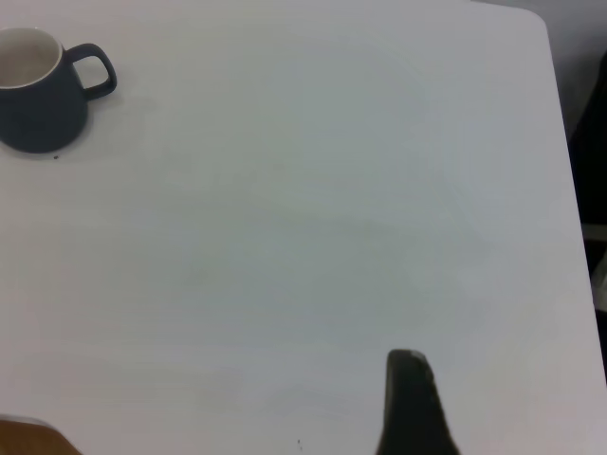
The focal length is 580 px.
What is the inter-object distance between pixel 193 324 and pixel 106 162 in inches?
7.43

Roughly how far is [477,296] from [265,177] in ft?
0.746

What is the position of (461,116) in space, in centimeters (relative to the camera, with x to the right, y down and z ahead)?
(17.6, -12.5, 62.5)

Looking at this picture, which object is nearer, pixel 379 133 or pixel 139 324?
pixel 139 324

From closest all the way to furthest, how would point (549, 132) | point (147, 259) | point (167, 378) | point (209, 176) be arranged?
point (167, 378) < point (147, 259) < point (209, 176) < point (549, 132)

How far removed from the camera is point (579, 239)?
0.559 m

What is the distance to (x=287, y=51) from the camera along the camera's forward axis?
0.651 meters

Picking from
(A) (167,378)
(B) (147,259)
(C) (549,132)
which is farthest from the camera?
(C) (549,132)

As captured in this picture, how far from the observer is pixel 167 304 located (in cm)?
49.2

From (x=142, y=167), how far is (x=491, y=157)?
0.353 metres

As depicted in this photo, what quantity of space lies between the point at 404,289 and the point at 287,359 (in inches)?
4.87

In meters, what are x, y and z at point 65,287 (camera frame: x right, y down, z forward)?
(-0.197, 0.047, 0.492)

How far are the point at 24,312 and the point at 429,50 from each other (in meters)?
0.504

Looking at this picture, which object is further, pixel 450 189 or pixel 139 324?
pixel 450 189

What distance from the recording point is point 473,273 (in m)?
0.531

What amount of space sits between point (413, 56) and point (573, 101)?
0.391 metres

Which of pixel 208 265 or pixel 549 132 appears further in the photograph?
pixel 549 132

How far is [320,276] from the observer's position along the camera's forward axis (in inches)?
20.35

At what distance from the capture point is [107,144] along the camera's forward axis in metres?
0.569

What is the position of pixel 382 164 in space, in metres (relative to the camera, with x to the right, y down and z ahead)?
(0.085, -0.069, 0.584)

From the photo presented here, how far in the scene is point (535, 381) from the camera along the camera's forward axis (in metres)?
0.486

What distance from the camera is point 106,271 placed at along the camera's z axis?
19.79 inches

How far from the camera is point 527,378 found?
1.595 ft
